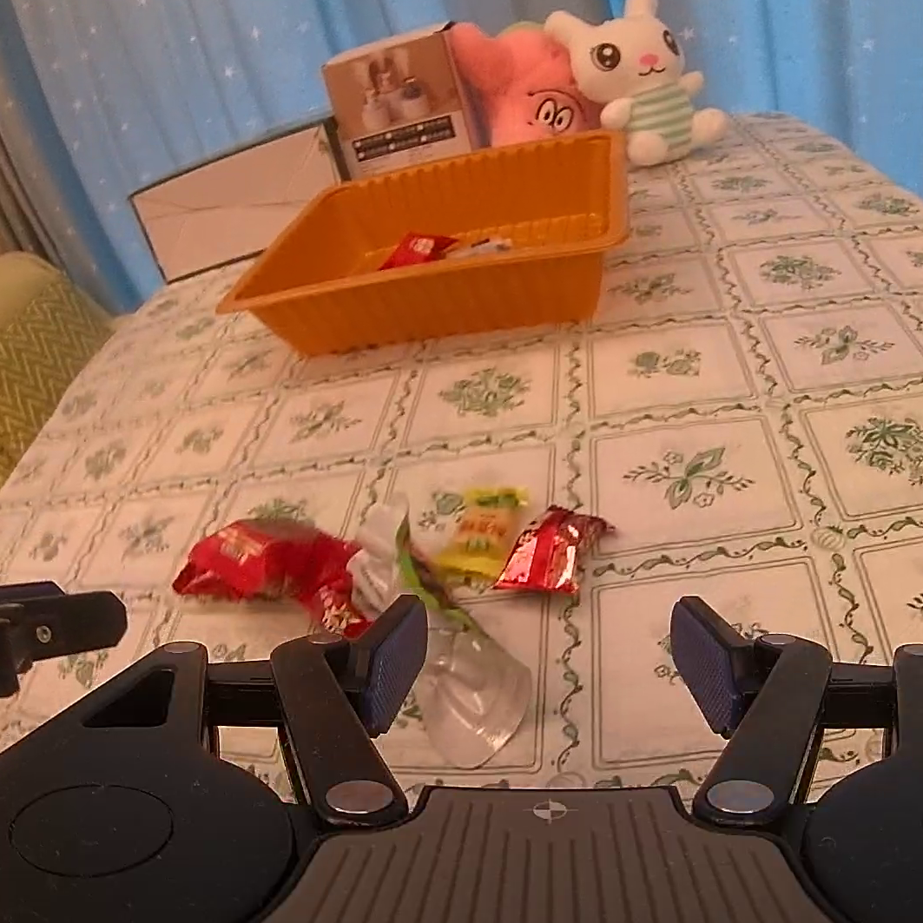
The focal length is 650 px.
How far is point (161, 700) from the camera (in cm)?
7.3
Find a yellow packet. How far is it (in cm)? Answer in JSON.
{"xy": [485, 533], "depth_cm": 26.3}
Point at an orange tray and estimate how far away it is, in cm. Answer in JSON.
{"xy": [552, 195], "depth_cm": 50.5}
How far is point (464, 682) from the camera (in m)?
0.214
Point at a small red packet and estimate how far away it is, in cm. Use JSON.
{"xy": [543, 560], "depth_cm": 24.4}
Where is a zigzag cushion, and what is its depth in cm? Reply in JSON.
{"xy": [3, 388], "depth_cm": 93.9}
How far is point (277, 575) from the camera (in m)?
0.238
